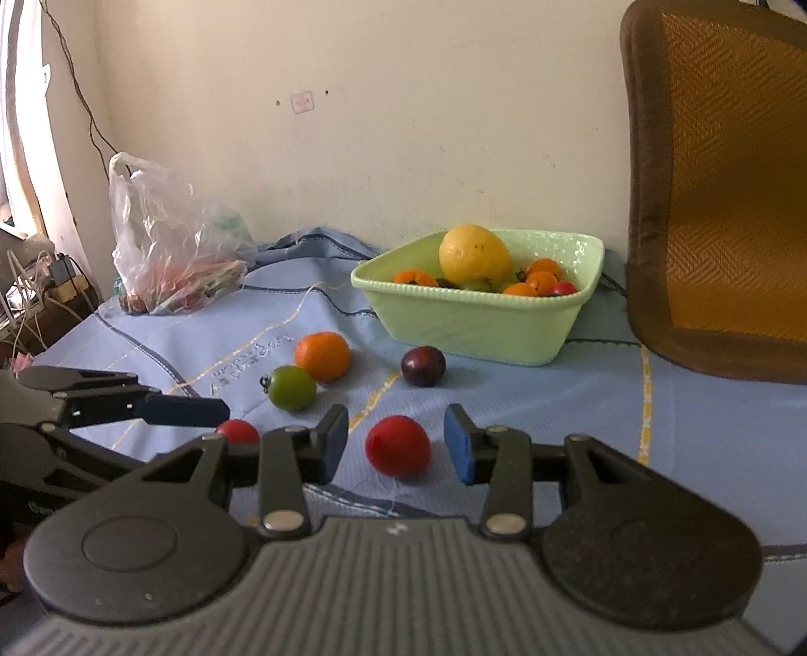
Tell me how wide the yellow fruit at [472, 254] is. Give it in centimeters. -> around 6.1 cm
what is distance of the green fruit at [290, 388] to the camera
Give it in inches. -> around 8.5 in
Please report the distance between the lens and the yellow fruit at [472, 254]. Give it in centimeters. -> around 29.7 cm
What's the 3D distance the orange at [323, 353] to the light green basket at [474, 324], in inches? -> around 3.8 in
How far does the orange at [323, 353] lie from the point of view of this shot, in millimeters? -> around 236 mm
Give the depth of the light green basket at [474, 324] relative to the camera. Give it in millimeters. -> around 224 mm
